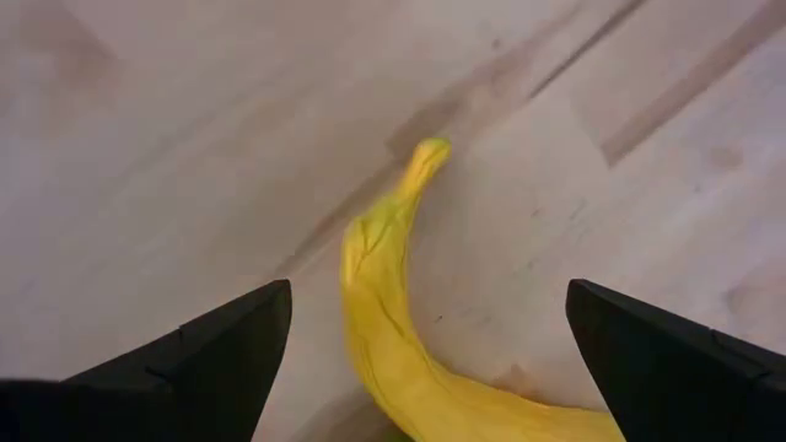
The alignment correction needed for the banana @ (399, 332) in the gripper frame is 0.4 inches to the left and 0.8 inches down.
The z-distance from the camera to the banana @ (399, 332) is 5.0 inches.
